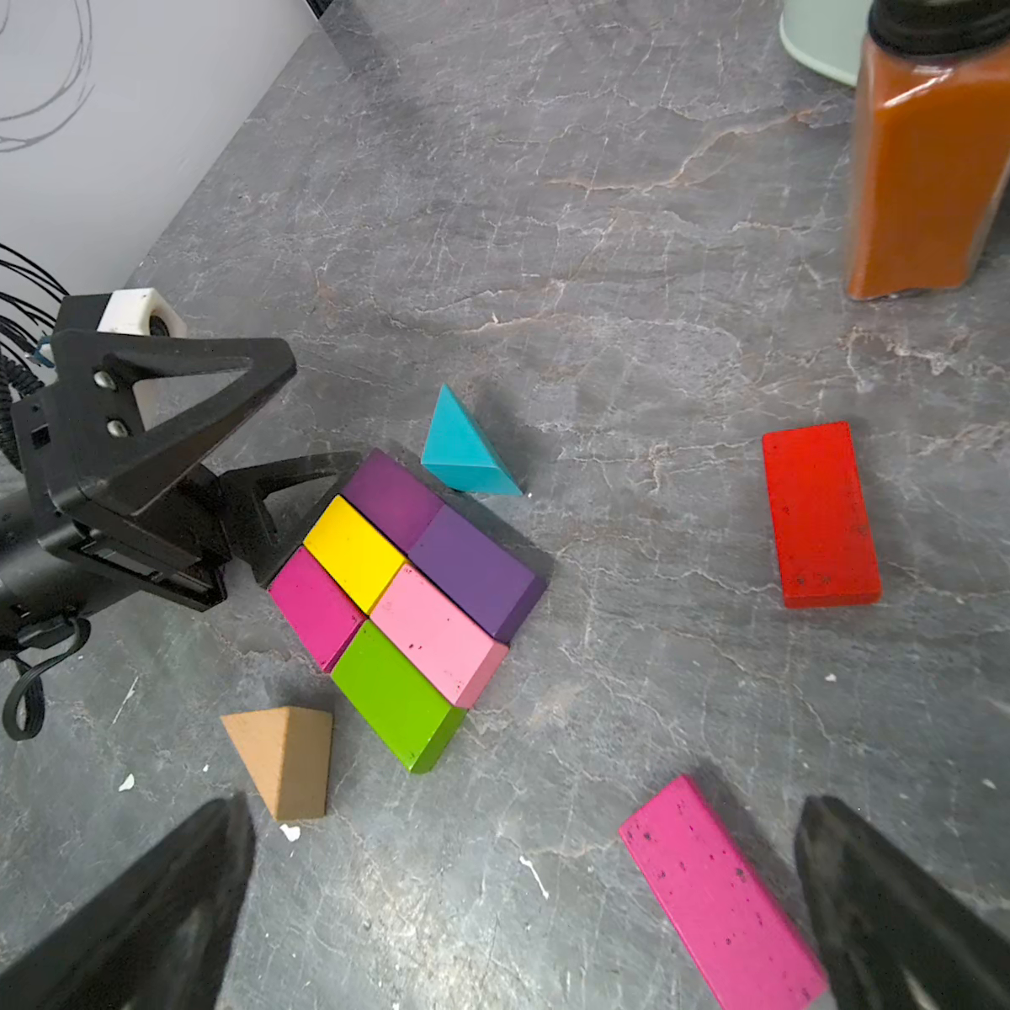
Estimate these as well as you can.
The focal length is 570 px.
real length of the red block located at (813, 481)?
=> around 6.2 centimeters
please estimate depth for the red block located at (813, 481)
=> The camera is 20.4 centimeters from the red block located at (813, 481).
